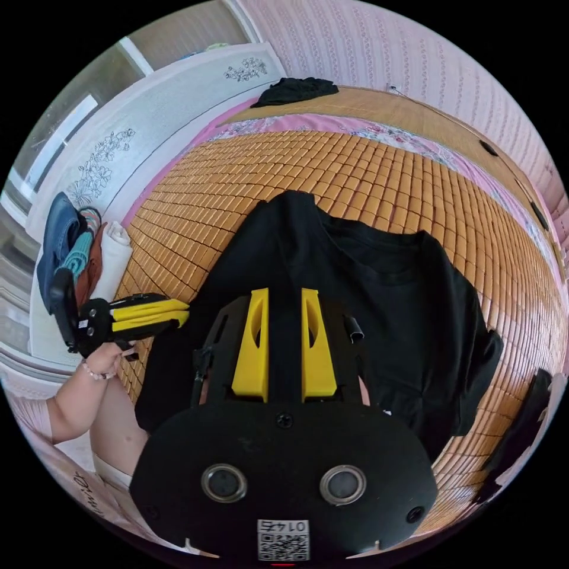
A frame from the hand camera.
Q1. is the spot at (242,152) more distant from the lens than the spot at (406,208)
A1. Yes

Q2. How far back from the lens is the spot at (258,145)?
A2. 38.2 centimeters

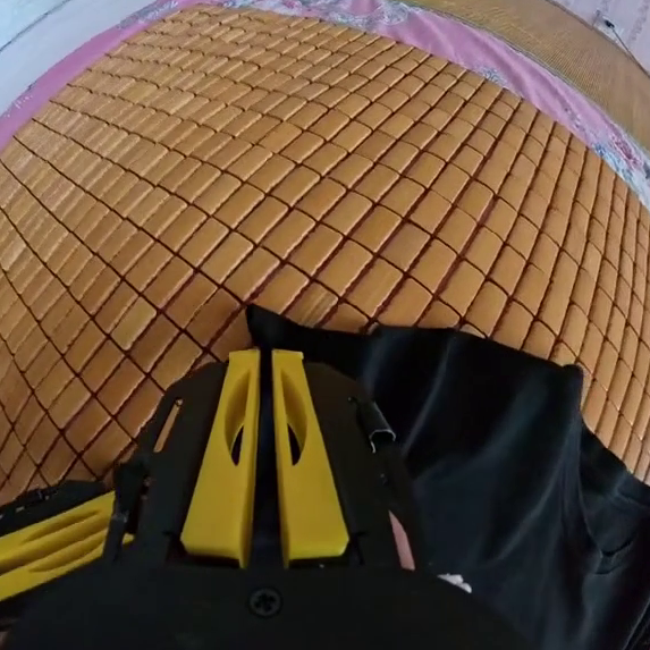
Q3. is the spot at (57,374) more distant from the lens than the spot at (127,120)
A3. No

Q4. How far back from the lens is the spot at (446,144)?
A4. 27.3 centimeters

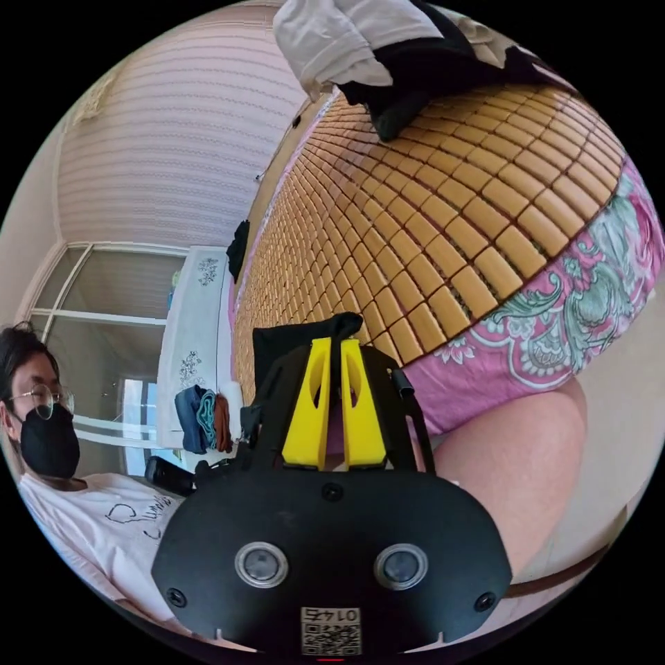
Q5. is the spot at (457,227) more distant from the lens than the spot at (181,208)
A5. No

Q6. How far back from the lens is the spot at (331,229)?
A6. 30.1 centimeters

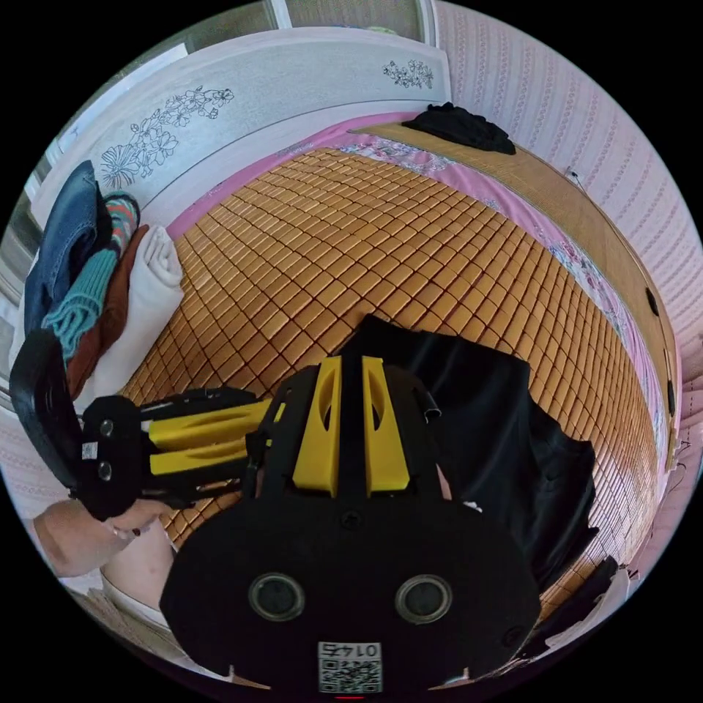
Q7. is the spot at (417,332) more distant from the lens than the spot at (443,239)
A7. No

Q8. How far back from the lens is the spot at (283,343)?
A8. 25.8 centimeters

